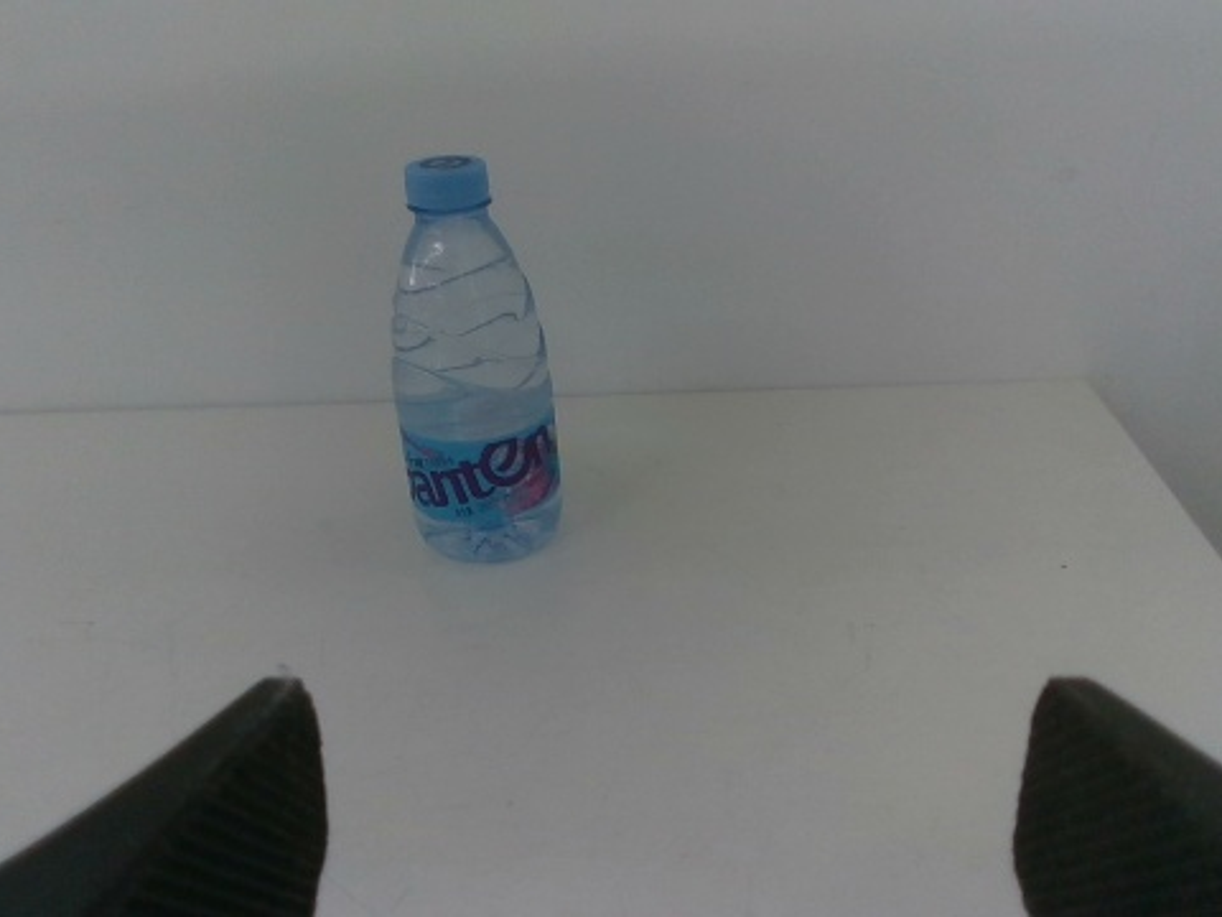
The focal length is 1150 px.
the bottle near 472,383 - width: 62mm
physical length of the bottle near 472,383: 168mm
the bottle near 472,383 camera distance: 460mm
